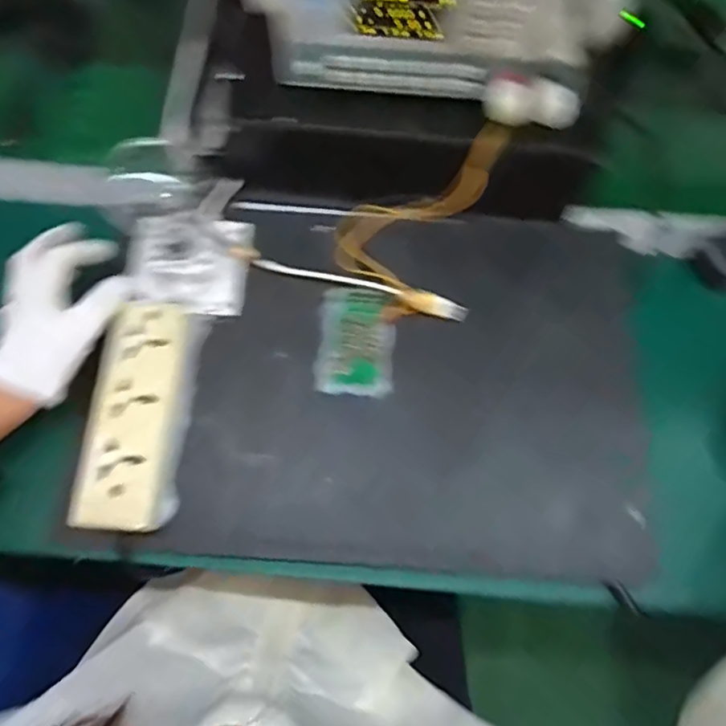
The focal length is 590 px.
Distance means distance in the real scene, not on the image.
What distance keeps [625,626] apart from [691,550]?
513mm

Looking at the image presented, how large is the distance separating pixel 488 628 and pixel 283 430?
31.02 inches

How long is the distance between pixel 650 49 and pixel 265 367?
57.5 cm

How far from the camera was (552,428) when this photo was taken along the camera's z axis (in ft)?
1.754

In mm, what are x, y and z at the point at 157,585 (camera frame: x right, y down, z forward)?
(-208, 225, 590)

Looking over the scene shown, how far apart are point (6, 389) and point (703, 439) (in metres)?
0.533

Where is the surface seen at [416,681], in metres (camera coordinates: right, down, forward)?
(0.043, 0.259, 0.477)

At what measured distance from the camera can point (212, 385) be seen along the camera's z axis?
468 mm

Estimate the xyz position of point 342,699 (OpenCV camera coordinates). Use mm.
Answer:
(-17, 276, 481)

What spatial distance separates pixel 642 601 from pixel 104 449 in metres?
0.407

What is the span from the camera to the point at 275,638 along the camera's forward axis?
0.533 metres

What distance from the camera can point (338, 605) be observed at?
0.562 m

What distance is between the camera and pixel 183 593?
1.723 feet

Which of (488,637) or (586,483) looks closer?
(586,483)

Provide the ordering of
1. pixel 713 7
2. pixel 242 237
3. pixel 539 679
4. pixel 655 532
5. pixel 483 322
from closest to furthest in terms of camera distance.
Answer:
1. pixel 655 532
2. pixel 242 237
3. pixel 483 322
4. pixel 713 7
5. pixel 539 679

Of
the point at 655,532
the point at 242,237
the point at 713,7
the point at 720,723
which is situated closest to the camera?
the point at 720,723

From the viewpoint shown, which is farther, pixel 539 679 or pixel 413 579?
pixel 539 679

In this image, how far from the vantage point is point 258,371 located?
0.469m

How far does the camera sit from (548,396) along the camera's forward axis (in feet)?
1.785

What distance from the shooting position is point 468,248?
0.568 meters

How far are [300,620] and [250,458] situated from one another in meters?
0.196

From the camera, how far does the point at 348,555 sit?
17.63 inches

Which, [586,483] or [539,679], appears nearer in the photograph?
[586,483]
